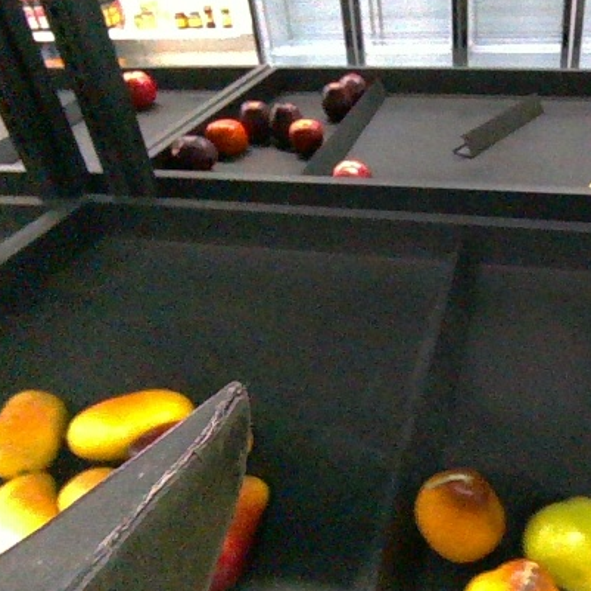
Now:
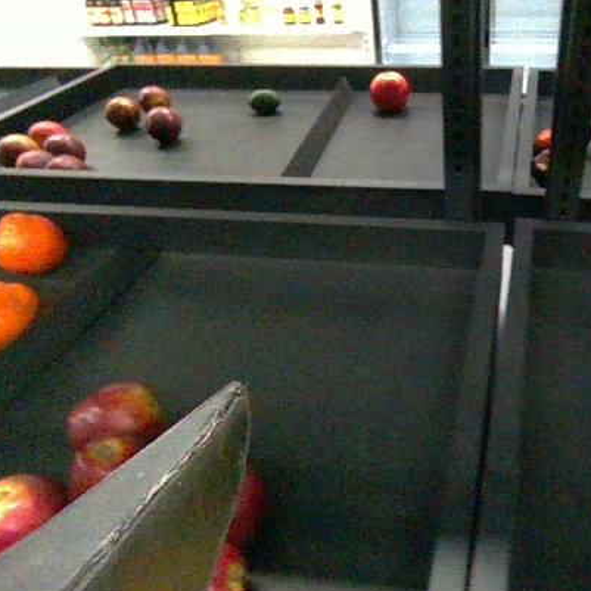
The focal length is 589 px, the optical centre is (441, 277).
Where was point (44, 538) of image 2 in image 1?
on the gripper
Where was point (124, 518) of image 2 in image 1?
on the gripper
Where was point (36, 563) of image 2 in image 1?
on the gripper
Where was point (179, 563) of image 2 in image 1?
on the gripper
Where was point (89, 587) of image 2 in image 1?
on the gripper
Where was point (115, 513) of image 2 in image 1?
on the gripper
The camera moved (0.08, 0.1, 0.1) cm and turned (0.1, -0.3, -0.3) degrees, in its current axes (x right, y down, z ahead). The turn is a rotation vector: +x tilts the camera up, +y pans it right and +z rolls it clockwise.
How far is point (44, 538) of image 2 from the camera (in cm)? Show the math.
Same point in image 1: it moves with the camera, so can't triangulate
Estimated depth: about 6.5 cm
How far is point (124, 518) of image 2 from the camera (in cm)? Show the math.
Same point in image 1: it moves with the camera, so can't triangulate
Estimated depth: about 6.7 cm
